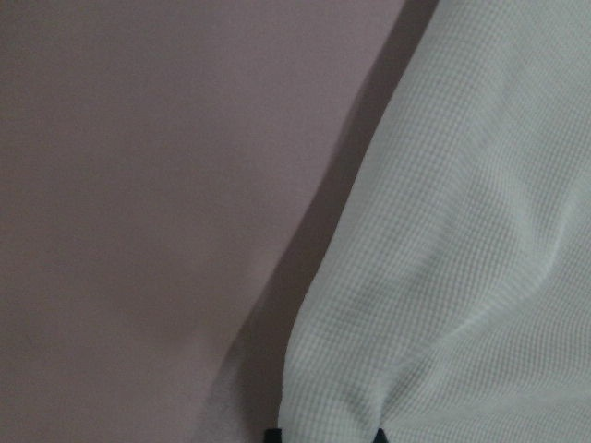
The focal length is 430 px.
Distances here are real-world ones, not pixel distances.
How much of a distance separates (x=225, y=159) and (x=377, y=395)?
0.099 metres

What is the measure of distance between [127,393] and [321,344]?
73 mm

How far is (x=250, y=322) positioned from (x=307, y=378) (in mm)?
30

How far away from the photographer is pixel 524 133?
0.557 ft

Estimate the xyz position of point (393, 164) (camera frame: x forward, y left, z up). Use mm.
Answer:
(152, -35, 21)

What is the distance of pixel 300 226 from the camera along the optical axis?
162 mm

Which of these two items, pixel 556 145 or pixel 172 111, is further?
pixel 556 145

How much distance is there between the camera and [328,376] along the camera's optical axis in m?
0.145

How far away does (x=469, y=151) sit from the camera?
156mm

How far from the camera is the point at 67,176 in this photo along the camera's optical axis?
149 mm

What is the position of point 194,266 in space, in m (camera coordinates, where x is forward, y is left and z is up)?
(0.157, 0.037, -0.015)

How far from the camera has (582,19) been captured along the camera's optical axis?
174 millimetres

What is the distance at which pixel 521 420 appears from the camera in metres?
0.175

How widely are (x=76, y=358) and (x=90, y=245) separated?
0.041 meters

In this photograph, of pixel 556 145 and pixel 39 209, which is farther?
pixel 556 145

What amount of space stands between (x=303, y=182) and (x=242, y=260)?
0.121ft

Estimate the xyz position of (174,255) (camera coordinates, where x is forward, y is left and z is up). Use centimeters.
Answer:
(15.6, 4.4, -1.1)

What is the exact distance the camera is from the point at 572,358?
0.577 feet

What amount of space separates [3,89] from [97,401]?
0.373ft

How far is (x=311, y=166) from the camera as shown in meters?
0.161

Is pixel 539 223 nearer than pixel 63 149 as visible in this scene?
No
